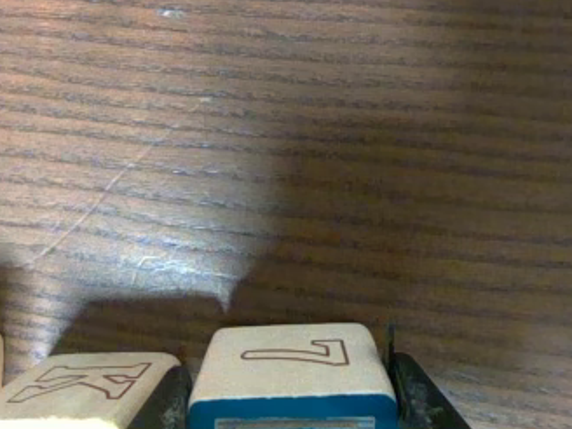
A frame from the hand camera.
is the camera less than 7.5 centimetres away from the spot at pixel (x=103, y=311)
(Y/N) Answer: N.
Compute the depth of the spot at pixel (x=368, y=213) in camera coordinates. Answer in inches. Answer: About 4.2 inches.
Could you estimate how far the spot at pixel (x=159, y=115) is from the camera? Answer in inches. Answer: About 4.3 inches.
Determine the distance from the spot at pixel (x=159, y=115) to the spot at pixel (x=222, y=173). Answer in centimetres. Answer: About 1.6 centimetres.
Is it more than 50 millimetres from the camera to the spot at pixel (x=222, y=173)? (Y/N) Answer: Y.
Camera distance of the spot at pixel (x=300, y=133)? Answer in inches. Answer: About 4.2 inches.
